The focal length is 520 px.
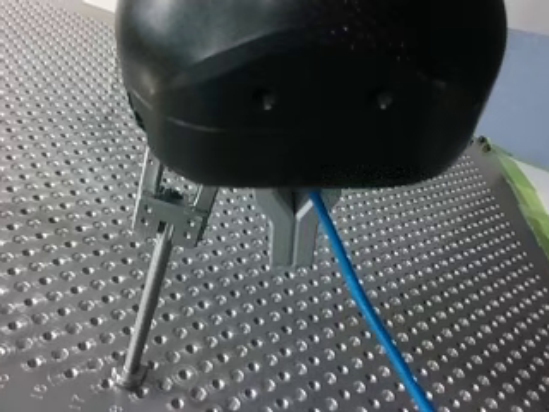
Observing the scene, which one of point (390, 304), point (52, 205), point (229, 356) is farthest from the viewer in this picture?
point (390, 304)

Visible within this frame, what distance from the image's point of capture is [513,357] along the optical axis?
41.8 centimetres

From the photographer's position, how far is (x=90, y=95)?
55.6 centimetres

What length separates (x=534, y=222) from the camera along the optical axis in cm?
66.4

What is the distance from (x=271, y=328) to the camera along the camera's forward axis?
1.164ft

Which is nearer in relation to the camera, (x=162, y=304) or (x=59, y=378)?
(x=59, y=378)

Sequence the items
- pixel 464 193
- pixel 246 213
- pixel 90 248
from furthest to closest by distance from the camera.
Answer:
pixel 464 193
pixel 246 213
pixel 90 248

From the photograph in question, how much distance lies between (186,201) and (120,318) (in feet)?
0.442

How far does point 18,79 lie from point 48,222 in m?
0.237

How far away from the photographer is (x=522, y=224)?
649mm

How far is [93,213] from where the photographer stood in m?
0.395

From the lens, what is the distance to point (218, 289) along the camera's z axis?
370mm

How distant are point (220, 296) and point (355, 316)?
10.6cm

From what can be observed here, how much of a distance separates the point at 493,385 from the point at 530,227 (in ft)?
1.055

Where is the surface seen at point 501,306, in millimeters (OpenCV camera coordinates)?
(202, 90, 475)

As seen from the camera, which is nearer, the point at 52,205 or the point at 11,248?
the point at 11,248

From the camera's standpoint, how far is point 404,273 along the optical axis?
46.8cm

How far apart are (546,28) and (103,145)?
1221 millimetres

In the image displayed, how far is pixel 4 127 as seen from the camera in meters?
0.450

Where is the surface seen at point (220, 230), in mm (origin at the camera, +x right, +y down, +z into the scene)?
(-45, 21, 429)

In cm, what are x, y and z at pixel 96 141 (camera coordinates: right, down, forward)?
(-16.6, -6.0, 48.1)

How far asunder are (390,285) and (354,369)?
11.9 cm
